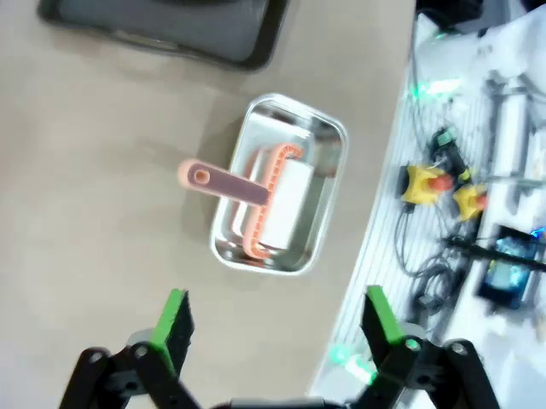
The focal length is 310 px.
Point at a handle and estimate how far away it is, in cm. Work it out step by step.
Pixel: (206, 178)
Endpoints: (219, 195), (227, 171)
Size in pixels = sqrt((227 - 219)**2 + (195 - 171)**2) = 25 px
Real size ~ 2.3 cm
Depth = focal length * real size / size in pixels = 310 * 2.3 / 25 = 28.5 cm
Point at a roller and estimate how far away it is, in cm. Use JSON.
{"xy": [266, 217], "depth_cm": 34.3}
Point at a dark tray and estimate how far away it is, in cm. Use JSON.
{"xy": [232, 33], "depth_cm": 33.0}
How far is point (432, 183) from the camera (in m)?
0.600
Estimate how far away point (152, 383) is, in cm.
8.1
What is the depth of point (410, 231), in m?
0.711
